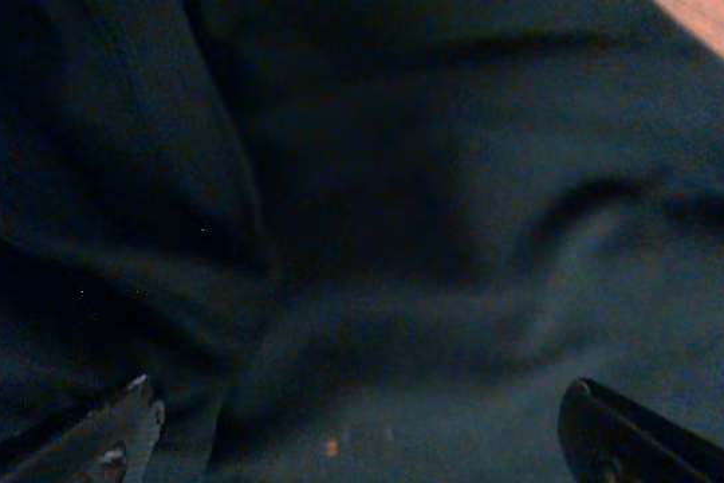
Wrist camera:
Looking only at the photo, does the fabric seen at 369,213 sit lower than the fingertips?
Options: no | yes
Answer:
no
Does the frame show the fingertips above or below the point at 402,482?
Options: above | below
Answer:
above
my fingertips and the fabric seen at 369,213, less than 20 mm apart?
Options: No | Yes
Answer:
No
